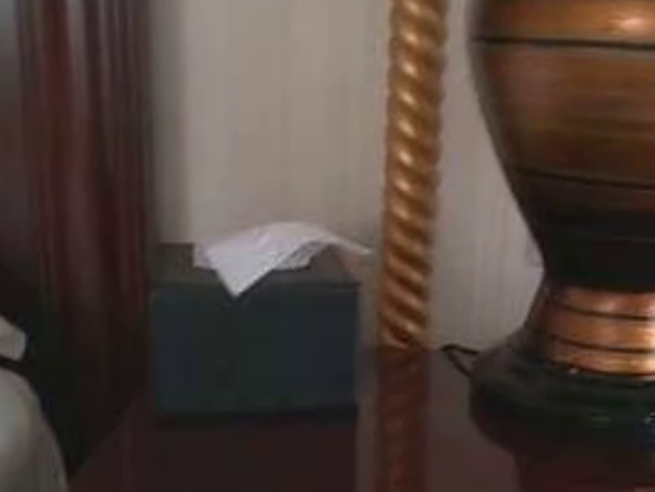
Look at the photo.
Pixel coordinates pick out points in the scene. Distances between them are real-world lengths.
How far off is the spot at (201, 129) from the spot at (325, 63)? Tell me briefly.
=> About 13.7 cm apart.
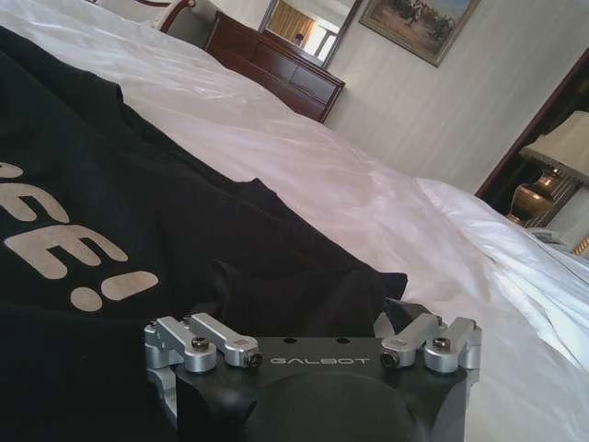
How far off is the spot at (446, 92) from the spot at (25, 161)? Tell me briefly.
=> About 345.0 cm apart.
